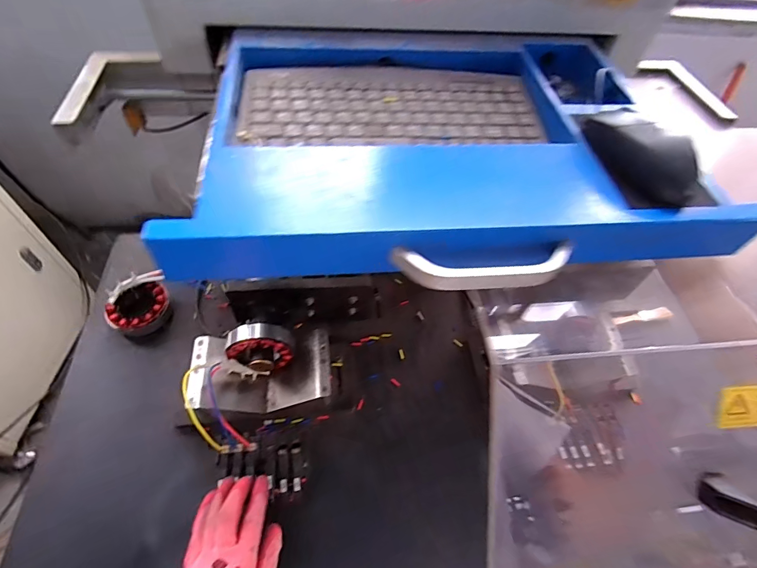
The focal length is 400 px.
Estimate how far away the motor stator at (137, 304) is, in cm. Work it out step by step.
Opposite edges: (138, 274), (137, 339)
Physical size ~ 9.9 cm
Apparent size = sqrt((138 - 137)**2 + (339 - 274)**2) = 65 px
Depth = focal length * physical size / apparent size = 400 * 9.9 / 65 = 60.9 cm
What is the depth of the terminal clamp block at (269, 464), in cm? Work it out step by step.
Opposite edges: (220, 477), (308, 469)
Physical size ~ 10.9 cm
Apparent size = sqrt((308 - 220)**2 + (477 - 469)**2) = 88 px
Depth = focal length * physical size / apparent size = 400 * 10.9 / 88 = 49.5 cm
